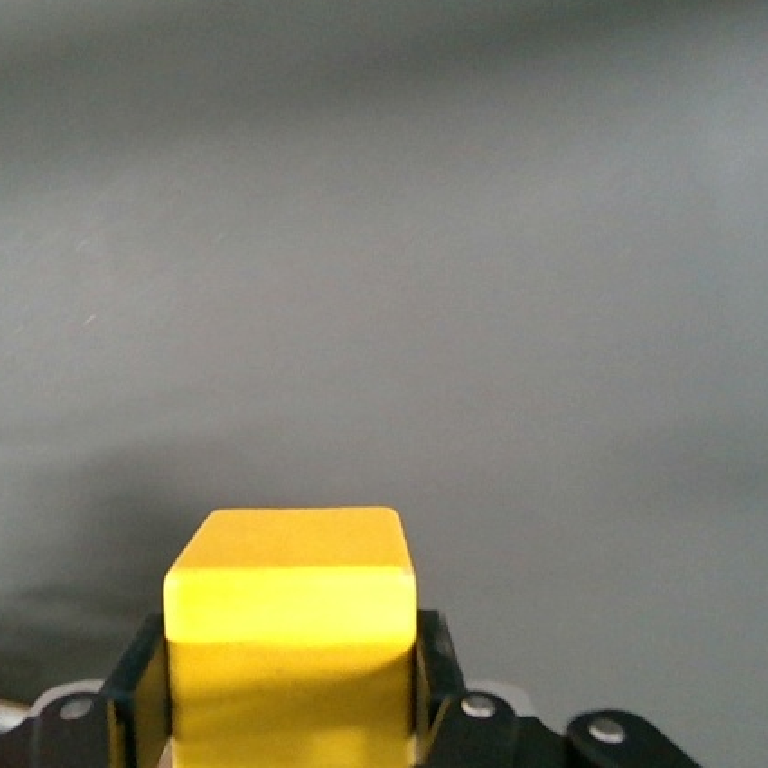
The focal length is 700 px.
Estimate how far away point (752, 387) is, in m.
0.489
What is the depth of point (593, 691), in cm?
54.5
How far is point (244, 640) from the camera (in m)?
0.138
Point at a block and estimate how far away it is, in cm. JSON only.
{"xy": [291, 604], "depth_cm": 13.8}
